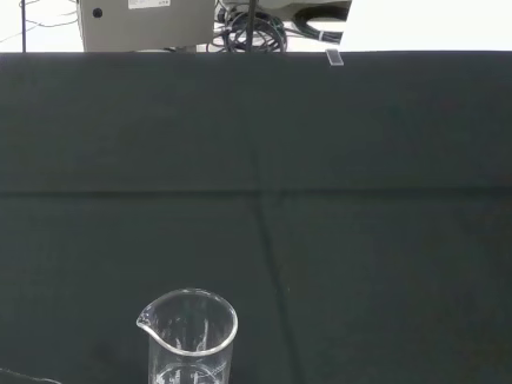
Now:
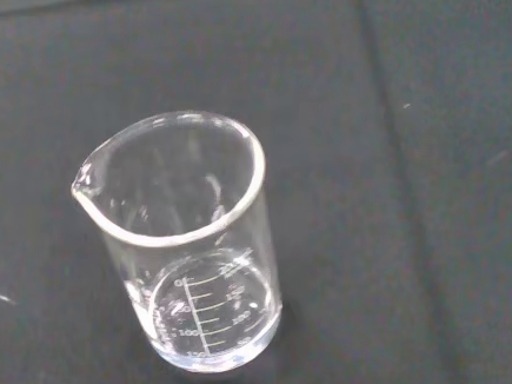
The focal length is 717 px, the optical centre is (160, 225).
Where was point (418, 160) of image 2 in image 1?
[296, 321]
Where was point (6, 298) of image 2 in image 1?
[59, 383]
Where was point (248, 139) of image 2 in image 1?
[230, 308]
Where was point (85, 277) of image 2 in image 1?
[108, 372]
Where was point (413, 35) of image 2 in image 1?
[292, 247]
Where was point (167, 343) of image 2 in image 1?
out of view
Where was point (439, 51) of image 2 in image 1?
[306, 258]
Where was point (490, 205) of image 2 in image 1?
[332, 349]
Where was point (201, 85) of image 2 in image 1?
[170, 260]
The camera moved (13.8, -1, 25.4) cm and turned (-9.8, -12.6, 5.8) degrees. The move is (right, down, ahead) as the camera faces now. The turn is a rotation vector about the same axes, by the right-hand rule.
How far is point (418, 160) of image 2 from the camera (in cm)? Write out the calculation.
Same point in image 1: (296, 321)
Lens distortion: small
With the camera's turn undone = (296, 321) rotated by (9.8, 12.6, -5.8) degrees = (471, 176)
Disparity in x = 471 - 418 = 53 px
Pixels from centre = 471 - 160 = 311 px
Depth = (focal length × move right - pixels from centre × move ahead) / disparity = (717 × 13.8 - 311 × 25.4) / 53 = (9894.6 - 7899.4) / 53 = 1995.2 / 53 = 37.6 cm
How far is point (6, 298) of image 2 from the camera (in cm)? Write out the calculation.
Same point in image 1: (59, 383)
Lens distortion: small
With the camera's turn undone = (59, 383) rotated by (9.8, 12.6, -5.8) degrees = (228, 258)
Disparity in x = 228 - 6 = 222 px
Pixels from centre = 228 - 160 = 68 px
Depth = (focal length × move right - pixels from centre × move ahead) / disparity = (717 × 13.8 - 68 × 25.4) / 222 = (9894.6 - 1727.2) / 222 = 8167.4 / 222 = 36.8 cm
